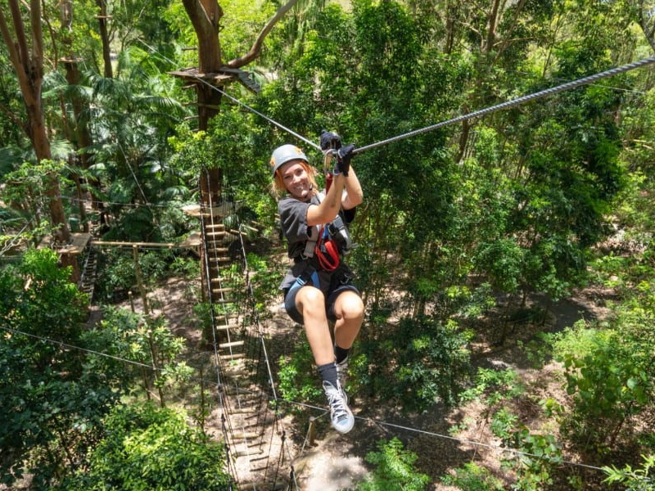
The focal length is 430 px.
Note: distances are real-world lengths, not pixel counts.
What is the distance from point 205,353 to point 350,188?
23.8ft

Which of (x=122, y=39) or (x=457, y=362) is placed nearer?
(x=457, y=362)

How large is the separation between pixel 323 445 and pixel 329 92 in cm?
541

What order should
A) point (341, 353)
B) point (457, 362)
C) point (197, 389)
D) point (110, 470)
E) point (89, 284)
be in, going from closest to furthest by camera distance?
1. point (341, 353)
2. point (110, 470)
3. point (457, 362)
4. point (197, 389)
5. point (89, 284)

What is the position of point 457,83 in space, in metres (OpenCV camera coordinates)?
(1.81, -2.25, 6.00)

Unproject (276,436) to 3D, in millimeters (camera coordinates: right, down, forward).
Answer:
(-845, 3167, 7182)

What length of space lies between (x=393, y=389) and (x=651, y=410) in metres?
3.43

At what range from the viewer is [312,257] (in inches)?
106

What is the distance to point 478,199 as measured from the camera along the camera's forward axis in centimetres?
669

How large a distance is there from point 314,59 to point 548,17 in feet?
17.5

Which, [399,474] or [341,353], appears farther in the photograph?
[399,474]

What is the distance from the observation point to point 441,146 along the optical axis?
5709 mm

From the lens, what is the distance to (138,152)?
11583mm

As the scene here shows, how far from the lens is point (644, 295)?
18.5ft

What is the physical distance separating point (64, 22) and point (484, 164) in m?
9.10

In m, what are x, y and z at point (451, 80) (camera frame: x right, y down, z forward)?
(1.68, -2.24, 5.85)

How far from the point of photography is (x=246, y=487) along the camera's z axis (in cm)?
625

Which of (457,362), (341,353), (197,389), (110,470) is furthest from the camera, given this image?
(197,389)

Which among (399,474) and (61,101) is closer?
(399,474)

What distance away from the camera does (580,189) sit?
720 centimetres

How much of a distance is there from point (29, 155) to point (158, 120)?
284cm

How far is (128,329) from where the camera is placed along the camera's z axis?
20.2 ft

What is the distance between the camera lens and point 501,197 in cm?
698
